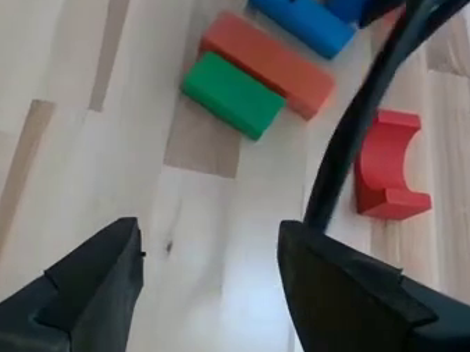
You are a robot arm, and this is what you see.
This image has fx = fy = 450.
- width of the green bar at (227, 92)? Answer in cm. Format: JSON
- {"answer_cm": 3.3}
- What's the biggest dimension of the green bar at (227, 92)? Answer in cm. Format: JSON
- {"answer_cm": 6.0}
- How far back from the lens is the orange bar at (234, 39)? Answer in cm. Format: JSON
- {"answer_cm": 29.7}
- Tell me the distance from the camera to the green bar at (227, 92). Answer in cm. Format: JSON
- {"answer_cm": 28.3}
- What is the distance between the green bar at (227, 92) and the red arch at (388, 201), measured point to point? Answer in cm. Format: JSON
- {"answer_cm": 11.3}
